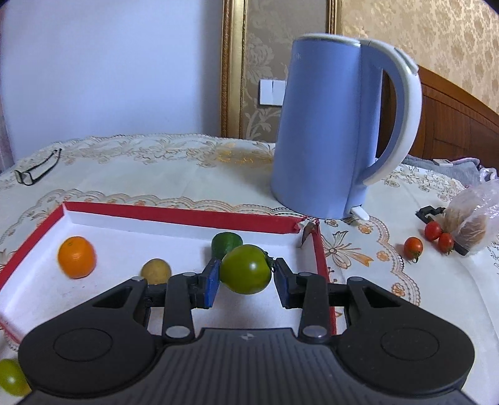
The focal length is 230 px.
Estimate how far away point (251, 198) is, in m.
0.337
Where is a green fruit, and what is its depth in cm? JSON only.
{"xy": [245, 270], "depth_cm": 12.8}
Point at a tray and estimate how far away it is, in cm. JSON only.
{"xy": [125, 235], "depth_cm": 25.0}
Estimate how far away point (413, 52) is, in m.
0.660
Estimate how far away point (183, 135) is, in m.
0.583
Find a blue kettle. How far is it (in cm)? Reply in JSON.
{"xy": [326, 165], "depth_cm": 26.5}
